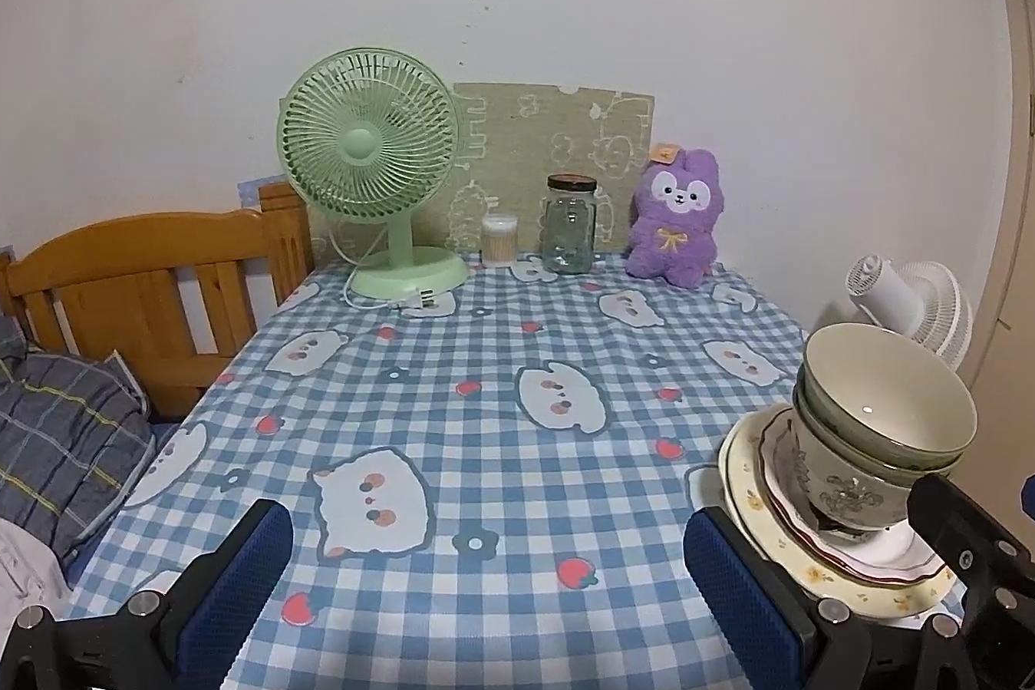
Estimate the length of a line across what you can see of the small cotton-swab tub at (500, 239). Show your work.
Physical size ≈ 7.9 cm
Edge pixels: (499, 213), (499, 266)
Apparent size = 266 − 213 = 53 px
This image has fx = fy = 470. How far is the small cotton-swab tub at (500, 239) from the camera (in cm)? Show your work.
Distance = focal length × physical size / apparent size = 470 × 7.9 / 53 = 70.1 cm
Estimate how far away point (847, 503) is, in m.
0.195
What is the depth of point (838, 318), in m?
0.803
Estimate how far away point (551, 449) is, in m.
0.356
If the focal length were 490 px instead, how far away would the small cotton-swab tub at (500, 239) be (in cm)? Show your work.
Distance = focal length × physical size / apparent size = 490 × 7.9 / 53 = 73.0 cm
